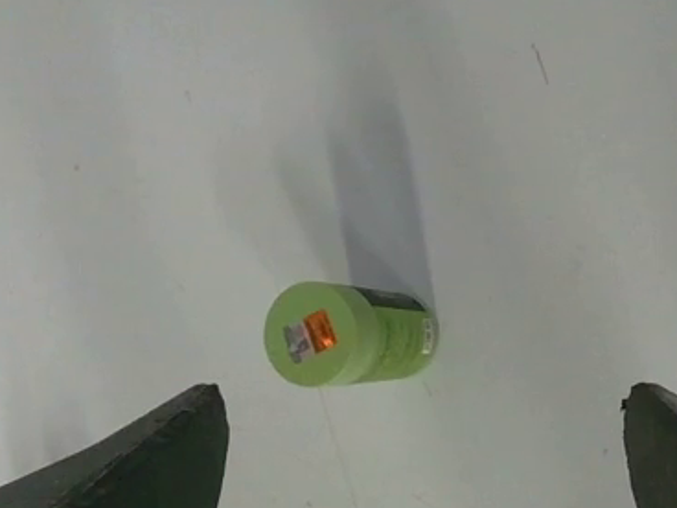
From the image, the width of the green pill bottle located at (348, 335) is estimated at 4.6cm.
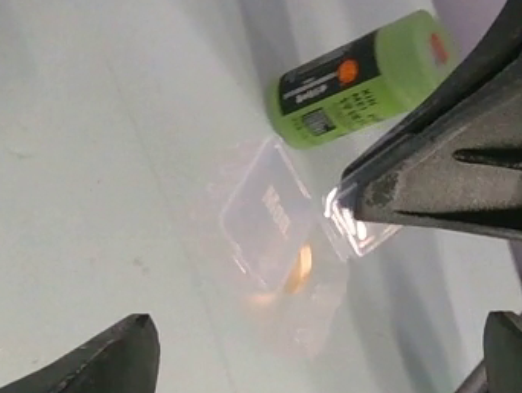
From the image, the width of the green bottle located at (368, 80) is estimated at 4.8cm.
